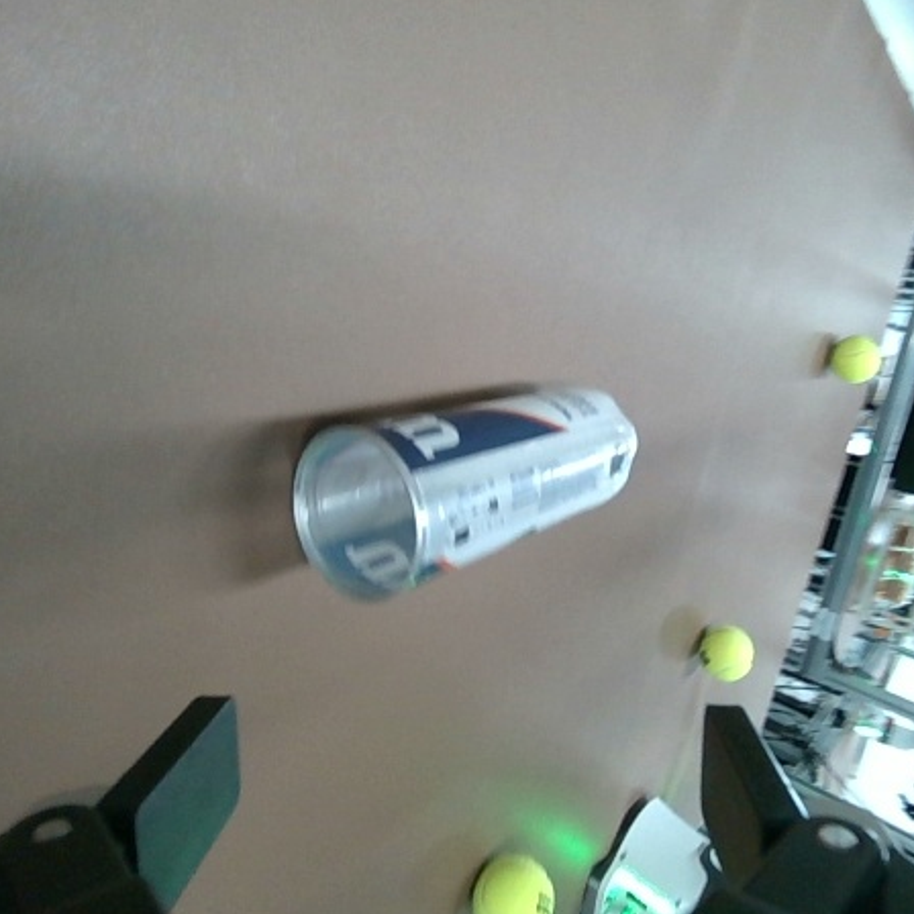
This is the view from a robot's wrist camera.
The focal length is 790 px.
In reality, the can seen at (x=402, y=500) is 0.071 m wide.
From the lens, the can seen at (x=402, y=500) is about 0.331 m away.
